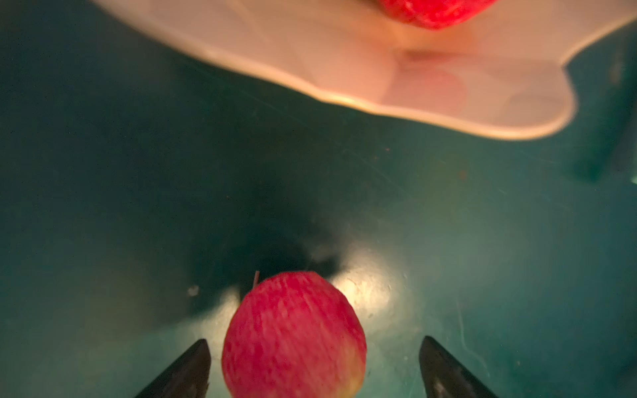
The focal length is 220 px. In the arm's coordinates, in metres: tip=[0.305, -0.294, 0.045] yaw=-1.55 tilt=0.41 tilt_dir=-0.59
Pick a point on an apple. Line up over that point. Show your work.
Apple: at (294, 335)
Going straight down, the gripper lands at: (316, 331)
Offset right in the picture ≈ -0.011 m
Offset up in the picture ≈ 0.008 m
Picture right, in the arm's axes = (cos(yaw), sin(yaw)) = (cos(-1.55), sin(-1.55)) = (0.021, -1.000)
Picture up, in the arm's axes = (-sin(yaw), cos(yaw)) = (1.000, 0.021)
Move = offset right × picture right + offset up × picture up = -0.011 × (0.021, -1.000) + 0.008 × (1.000, 0.021) = (0.008, 0.011) m
Target = tip + move = (0.305, -0.294) + (0.008, 0.011) = (0.313, -0.283) m
Length of the move = √(0.008² + 0.011²) = 0.014 m
Lined up before the move (within 0.02 m)? 0.014 < 0.02, so yes
